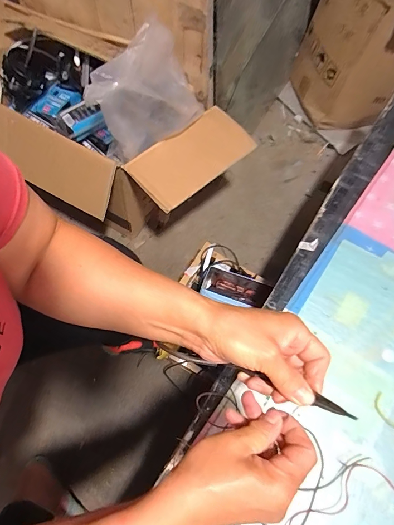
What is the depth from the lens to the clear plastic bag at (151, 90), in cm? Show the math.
Opposite edges: (137, 31), (194, 122)
Real size parallel to the image plane ≈ 19.3 cm
Size in pixels = sqrt((194 - 137)^2 + (122 - 31)^2) = 107 px
Focal length ≈ 330 px
Distance from the camera = focal length * real size / size in pixels = 330 * 19.3 / 107 = 59.5 cm
